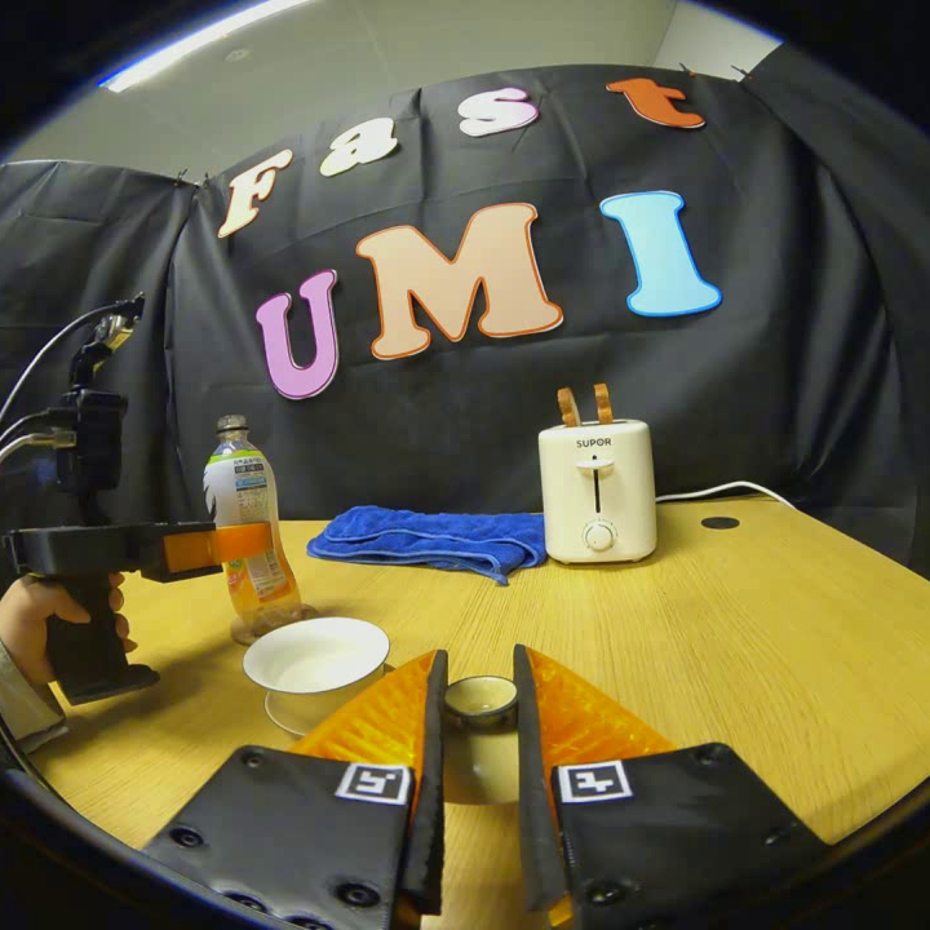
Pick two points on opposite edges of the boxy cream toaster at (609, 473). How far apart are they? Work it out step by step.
Physical size ≈ 12.1 cm
Opposite edges: (540, 477), (652, 471)
Size in pixels = √((652 − 540)² + (477 − 471)²) = 112 px
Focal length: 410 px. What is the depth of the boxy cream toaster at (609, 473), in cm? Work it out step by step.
Distance from the camera = focal length × physical size ÷ size in pixels = 410 × 12.1 ÷ 112 = 44.3 cm
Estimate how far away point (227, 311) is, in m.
0.908
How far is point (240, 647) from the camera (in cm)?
29.1
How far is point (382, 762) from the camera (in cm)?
7.1
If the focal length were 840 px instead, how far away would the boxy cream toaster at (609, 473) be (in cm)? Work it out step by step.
Distance from the camera = focal length × physical size ÷ size in pixels = 840 × 12.1 ÷ 112 = 90.8 cm
